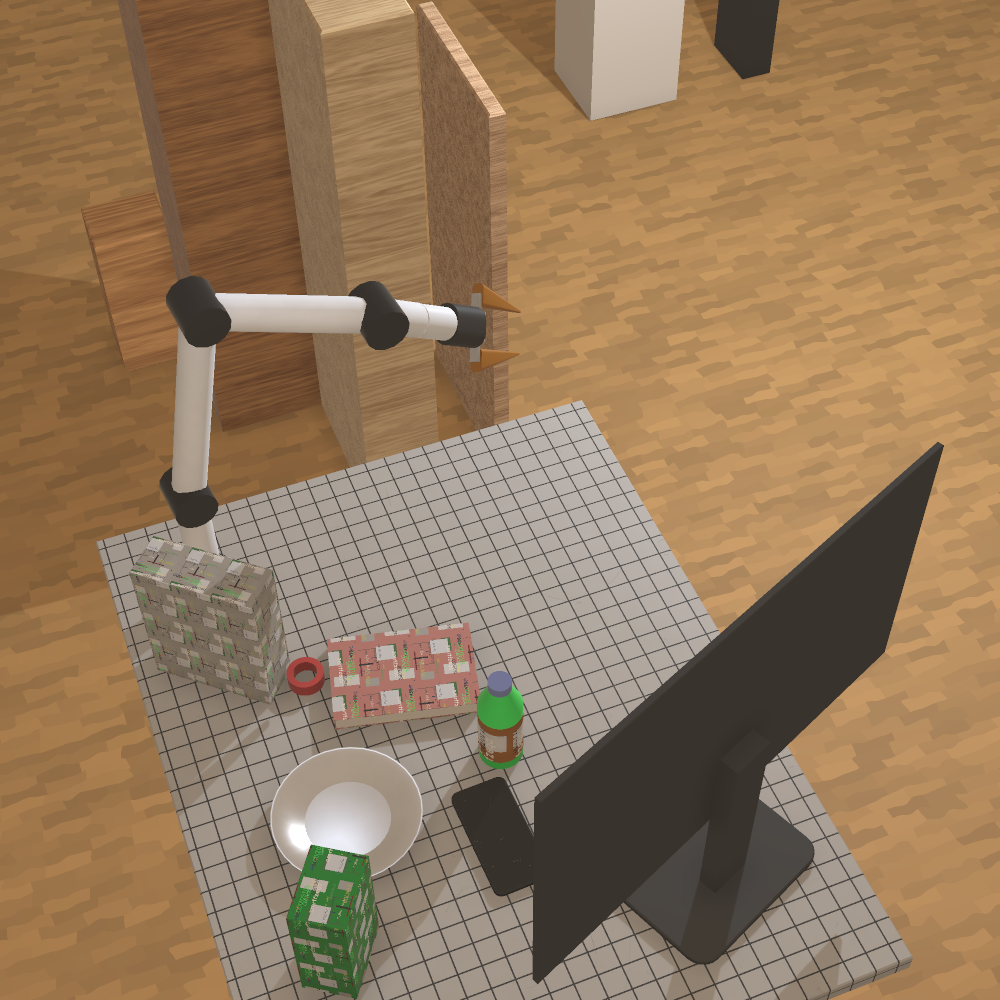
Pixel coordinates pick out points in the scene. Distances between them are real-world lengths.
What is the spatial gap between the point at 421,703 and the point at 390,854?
21.5cm

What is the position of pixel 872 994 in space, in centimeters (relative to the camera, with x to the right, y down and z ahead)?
(63.2, 84.0, 277.7)

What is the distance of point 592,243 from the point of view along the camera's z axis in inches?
159.65

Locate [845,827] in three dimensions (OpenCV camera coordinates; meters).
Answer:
(0.631, 0.598, 2.986)

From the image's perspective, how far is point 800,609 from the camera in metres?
1.673

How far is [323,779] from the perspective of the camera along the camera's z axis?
2053mm

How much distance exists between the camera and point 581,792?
1.504 m

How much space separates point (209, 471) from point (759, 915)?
77.67 inches

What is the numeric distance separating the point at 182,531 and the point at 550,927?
0.784 m

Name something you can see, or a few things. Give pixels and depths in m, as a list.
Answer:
- box (333, 921): 1.749 m
- book (402, 675): 2.139 m

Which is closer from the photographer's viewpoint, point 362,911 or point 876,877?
point 362,911

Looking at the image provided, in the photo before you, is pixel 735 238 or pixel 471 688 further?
pixel 735 238

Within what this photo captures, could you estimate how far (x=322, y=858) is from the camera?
1.799 m

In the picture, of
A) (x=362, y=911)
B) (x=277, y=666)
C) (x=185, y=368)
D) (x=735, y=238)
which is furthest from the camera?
(x=735, y=238)

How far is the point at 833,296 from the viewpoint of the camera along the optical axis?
12.859ft

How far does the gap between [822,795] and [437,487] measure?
110.2 cm

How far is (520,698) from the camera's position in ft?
6.573

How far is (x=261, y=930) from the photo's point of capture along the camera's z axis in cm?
193.0
